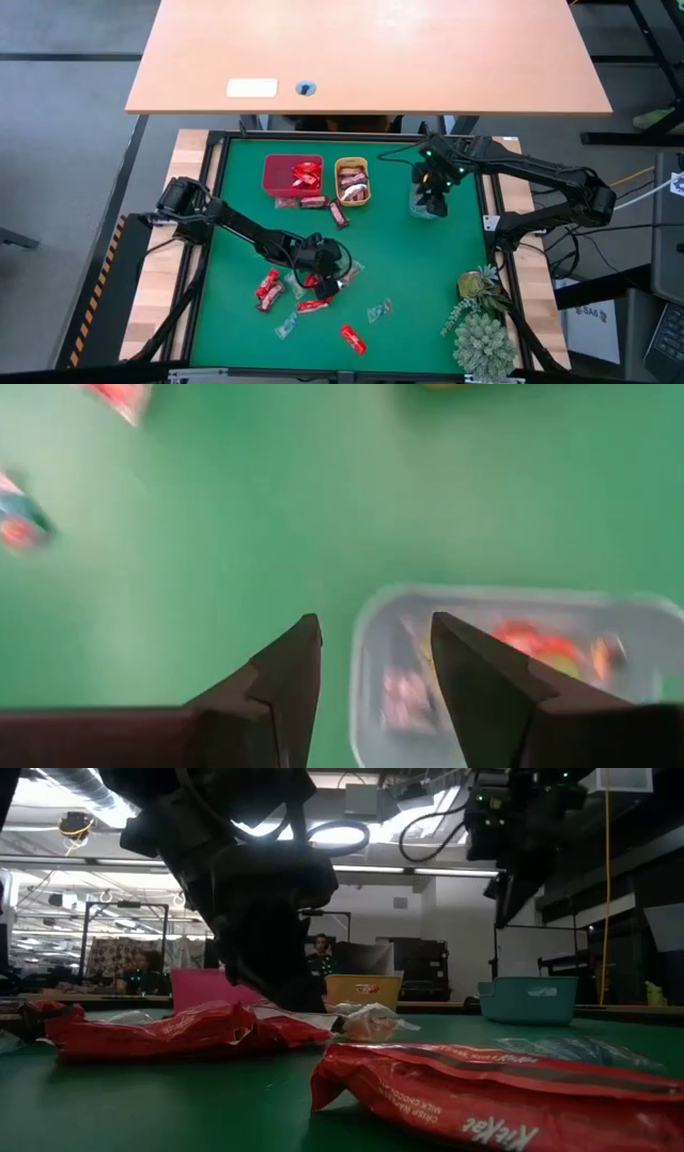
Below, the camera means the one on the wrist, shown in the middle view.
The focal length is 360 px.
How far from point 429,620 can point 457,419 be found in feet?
0.43

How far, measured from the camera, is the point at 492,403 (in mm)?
228

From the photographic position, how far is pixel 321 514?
244mm

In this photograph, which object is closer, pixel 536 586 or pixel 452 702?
pixel 452 702

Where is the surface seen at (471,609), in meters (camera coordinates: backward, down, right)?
(-0.220, 0.020, 0.079)

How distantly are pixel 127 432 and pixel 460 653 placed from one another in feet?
0.96

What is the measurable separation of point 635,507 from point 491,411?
0.10 m

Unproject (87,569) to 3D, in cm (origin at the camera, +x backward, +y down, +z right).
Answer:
(-27.1, -0.5, -19.5)

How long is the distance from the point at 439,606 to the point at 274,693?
6.93 inches

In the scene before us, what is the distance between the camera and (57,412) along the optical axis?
0.28 meters

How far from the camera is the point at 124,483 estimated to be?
0.876 feet

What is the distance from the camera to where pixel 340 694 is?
0.24m

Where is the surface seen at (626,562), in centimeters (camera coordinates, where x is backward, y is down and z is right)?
(-21.5, -0.8, 17.2)

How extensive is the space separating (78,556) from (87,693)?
4.15 inches

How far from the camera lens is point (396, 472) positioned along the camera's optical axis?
23.7 cm

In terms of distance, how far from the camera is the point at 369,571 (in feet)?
0.78

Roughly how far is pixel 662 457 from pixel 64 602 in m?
0.42

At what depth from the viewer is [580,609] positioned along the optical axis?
204 mm

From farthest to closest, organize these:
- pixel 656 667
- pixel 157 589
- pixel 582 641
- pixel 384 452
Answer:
pixel 157 589, pixel 384 452, pixel 582 641, pixel 656 667

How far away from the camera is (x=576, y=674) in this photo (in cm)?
20.0

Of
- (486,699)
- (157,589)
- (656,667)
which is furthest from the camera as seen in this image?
(157,589)

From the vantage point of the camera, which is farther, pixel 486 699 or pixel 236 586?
pixel 236 586
